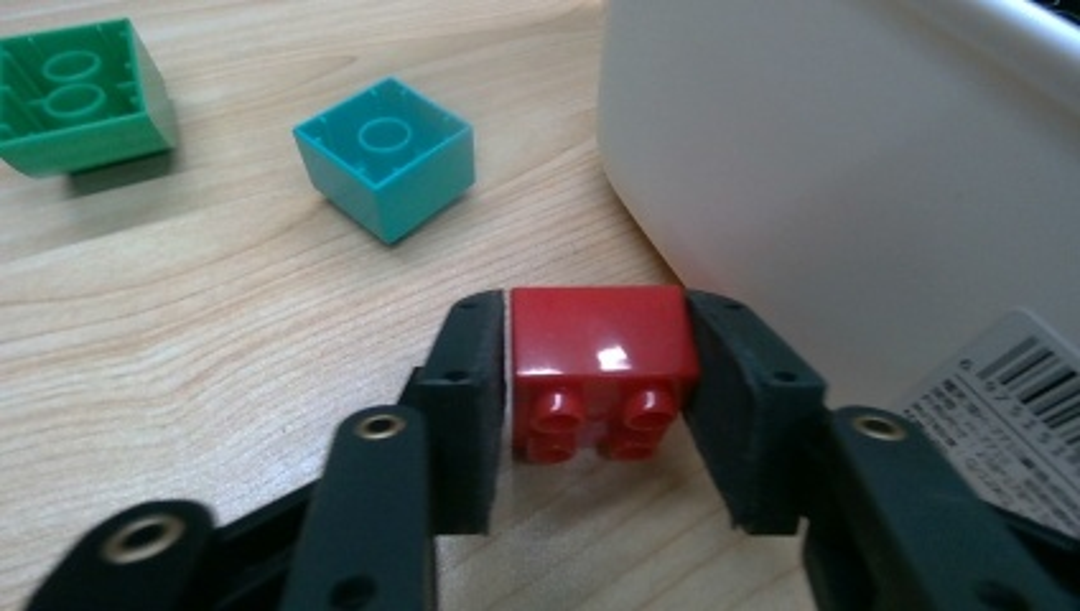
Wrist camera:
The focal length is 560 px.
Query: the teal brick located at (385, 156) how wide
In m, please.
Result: 0.037 m.
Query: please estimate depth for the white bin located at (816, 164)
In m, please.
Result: 0.078 m.
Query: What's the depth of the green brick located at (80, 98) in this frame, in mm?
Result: 140 mm.
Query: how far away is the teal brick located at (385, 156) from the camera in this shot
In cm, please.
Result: 13.4 cm.
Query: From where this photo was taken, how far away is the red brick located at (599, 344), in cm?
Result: 8.4 cm.
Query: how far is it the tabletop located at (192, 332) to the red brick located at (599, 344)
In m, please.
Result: 0.098 m.
